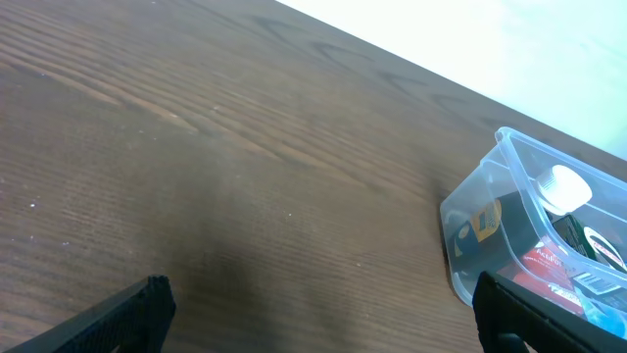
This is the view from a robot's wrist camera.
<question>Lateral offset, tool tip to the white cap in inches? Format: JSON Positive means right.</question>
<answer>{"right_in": 7}</answer>
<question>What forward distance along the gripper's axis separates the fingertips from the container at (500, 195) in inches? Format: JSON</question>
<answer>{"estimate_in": 6}</answer>
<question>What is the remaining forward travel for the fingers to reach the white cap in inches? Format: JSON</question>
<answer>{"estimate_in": 5}</answer>
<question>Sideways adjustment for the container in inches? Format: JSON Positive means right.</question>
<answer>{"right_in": 6}</answer>
